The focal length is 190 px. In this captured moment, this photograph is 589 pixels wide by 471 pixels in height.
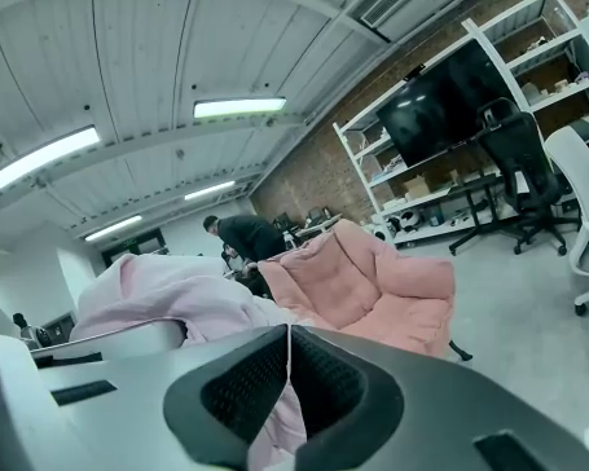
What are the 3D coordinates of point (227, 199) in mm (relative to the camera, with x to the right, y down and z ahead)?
(-1904, -1010, 5355)

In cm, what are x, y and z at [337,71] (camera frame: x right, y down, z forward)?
(68.4, -258.5, 254.7)

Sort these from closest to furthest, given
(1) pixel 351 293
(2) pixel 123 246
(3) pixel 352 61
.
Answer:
1. (1) pixel 351 293
2. (3) pixel 352 61
3. (2) pixel 123 246

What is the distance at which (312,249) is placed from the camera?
1.117 m

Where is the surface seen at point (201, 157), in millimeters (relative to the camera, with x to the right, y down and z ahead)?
(-1756, -1483, 3364)

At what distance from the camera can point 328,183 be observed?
3.766 m

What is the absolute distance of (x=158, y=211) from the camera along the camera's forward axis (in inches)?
165.19

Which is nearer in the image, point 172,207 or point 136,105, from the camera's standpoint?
point 136,105

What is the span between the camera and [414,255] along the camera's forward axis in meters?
2.225

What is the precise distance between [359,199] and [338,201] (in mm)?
465

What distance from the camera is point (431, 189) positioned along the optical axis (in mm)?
2020

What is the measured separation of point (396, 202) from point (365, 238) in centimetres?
163.2

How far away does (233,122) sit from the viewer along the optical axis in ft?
9.015

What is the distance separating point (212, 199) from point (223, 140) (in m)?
2.192

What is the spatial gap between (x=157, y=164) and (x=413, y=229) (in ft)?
13.508

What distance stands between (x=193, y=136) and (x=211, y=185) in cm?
189.4

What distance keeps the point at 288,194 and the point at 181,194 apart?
99.49 inches

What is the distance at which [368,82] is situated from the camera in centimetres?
239.4

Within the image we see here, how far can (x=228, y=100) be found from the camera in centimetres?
183.9

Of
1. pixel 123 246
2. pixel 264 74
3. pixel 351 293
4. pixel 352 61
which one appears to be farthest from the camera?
pixel 123 246

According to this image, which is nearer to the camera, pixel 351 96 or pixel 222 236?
pixel 222 236

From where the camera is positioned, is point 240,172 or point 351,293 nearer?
point 351,293

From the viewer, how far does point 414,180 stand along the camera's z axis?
2026mm
